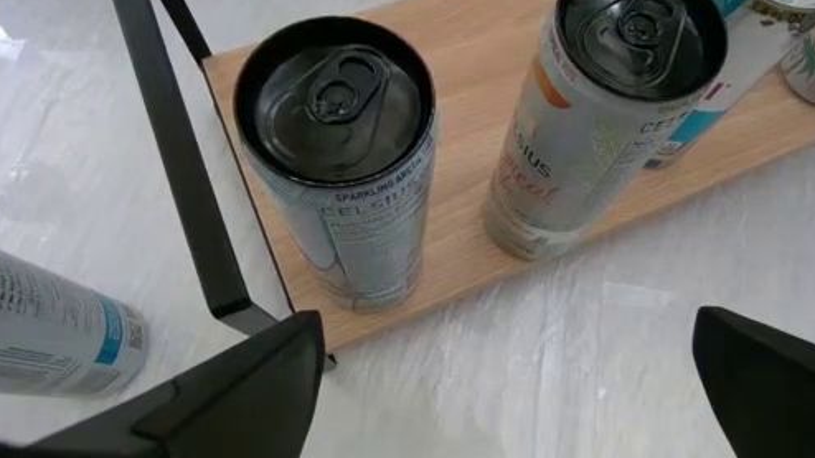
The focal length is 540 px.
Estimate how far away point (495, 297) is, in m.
0.339
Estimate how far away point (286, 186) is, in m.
0.141
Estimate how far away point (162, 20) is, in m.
0.385
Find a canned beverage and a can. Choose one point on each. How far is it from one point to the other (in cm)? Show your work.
Canned beverage: at (334, 102), depth ≈ 14.6 cm
Can: at (634, 37), depth ≈ 16.3 cm
Gap in the image plane ≈ 9.1 cm
Depth gap = 16.3 − 14.6 = 1.7 cm
Straight-line distance = √(gap in the image plane² + depth gap²) = √(9.1² + 1.7²) = 9.3 cm
